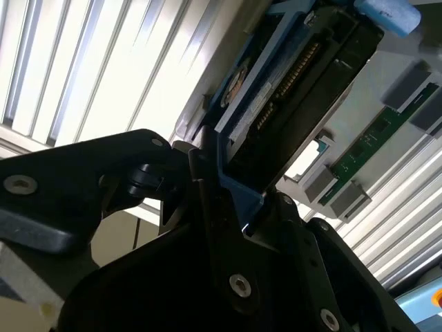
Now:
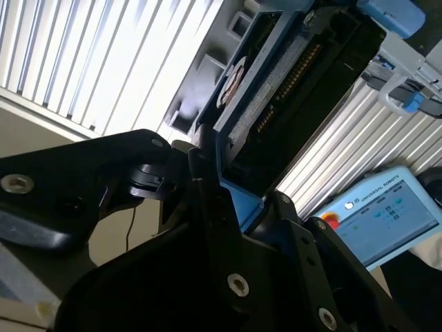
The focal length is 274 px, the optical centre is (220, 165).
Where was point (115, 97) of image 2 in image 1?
[89, 86]
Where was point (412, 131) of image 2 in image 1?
out of view
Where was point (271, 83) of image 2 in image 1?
moved
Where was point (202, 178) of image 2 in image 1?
on the gripper
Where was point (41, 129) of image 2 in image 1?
out of view
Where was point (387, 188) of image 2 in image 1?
out of view
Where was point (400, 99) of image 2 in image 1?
out of view
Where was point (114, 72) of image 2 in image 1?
[85, 39]
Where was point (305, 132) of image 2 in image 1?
moved
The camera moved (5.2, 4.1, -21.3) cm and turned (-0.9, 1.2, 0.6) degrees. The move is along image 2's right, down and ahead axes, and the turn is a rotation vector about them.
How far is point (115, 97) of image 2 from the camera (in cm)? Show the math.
Same point in image 1: (89, 86)
Lens distortion: small
Corrected for the turn = (89, 86) rotated by (0.9, -1.2, -0.6) degrees = (80, 82)
Shift in x = 80 - 115 = -35 px
Pixels from centre = 80 - 220 = -140 px
Depth = (focal length * move right - pixels from centre * move ahead) / shift = (274 * 5.2 - (-140) * (-21.3)) / (-35) = (1424.8 - 2982) / (-35) = -1557.2 / (-35) = 44.5 cm
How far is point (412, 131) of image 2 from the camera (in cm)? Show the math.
Same point in image 1: out of view, so can't triangulate
Depth ~ 49.5 cm
